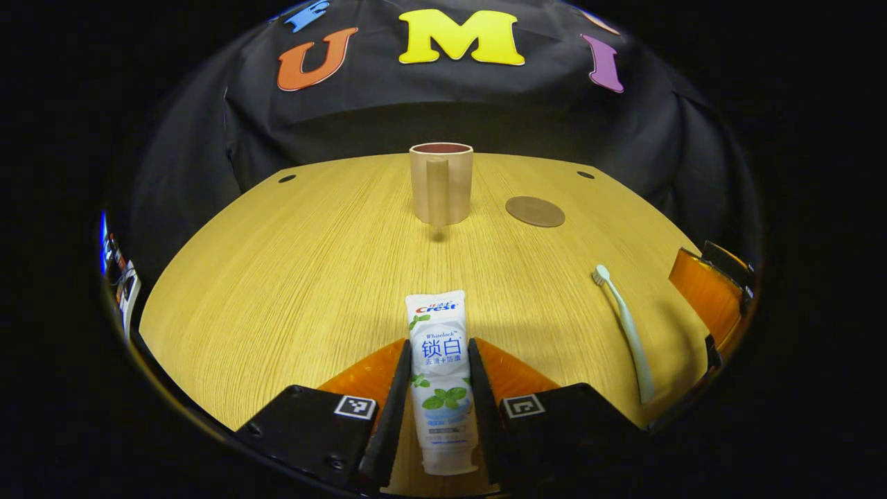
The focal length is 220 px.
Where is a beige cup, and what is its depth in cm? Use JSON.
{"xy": [441, 189], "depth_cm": 19.8}
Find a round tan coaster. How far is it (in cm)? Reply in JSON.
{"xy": [528, 208], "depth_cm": 28.9}
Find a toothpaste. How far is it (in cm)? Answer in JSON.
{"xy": [435, 310], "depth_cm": 13.7}
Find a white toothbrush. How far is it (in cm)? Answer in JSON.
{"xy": [601, 274], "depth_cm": 17.5}
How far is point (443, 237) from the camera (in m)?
0.240
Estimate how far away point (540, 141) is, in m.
0.526
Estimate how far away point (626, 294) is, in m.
0.166
